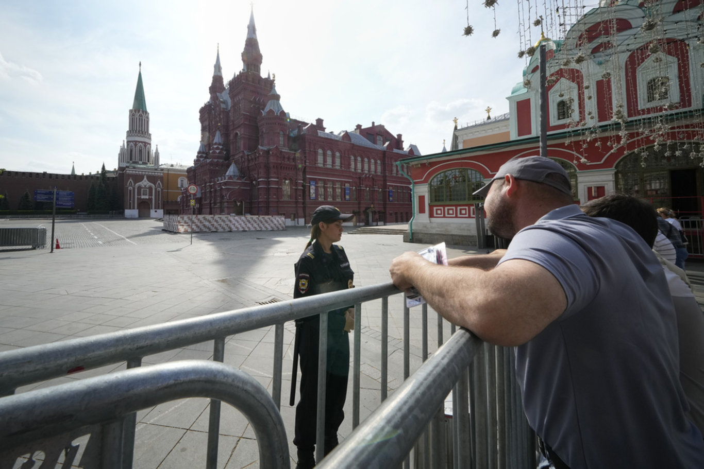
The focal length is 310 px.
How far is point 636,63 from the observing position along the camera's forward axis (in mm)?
14188

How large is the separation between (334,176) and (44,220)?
4359 cm

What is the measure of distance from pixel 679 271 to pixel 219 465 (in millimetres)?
3335

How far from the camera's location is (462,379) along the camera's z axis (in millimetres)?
1110

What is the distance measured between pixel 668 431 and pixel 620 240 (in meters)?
0.66

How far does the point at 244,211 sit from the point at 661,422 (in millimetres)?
37638

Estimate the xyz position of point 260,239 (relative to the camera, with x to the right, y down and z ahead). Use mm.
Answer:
(-5621, 317, 18969)

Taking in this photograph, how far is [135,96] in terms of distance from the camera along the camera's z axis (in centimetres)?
7194

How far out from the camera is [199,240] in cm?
1855

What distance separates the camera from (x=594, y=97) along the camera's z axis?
49.0 feet

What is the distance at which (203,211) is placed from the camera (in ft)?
135

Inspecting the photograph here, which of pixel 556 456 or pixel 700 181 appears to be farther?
pixel 700 181

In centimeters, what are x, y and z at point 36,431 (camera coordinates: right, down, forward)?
(-39, 25, 38)

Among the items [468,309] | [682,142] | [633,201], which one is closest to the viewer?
[468,309]

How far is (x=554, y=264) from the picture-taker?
0.91m

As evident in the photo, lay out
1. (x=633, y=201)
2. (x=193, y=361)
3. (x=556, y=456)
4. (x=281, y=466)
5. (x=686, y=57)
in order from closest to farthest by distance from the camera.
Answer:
(x=193, y=361)
(x=281, y=466)
(x=556, y=456)
(x=633, y=201)
(x=686, y=57)

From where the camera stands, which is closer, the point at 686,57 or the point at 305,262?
the point at 305,262

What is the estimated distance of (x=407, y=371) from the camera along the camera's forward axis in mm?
1630

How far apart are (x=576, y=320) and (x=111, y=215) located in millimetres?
76594

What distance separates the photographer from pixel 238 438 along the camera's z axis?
2.16 metres

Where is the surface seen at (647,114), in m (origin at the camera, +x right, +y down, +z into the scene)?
(12.45, -5.08, 13.00)

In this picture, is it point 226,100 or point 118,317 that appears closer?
point 118,317

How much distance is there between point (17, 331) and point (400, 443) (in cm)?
552
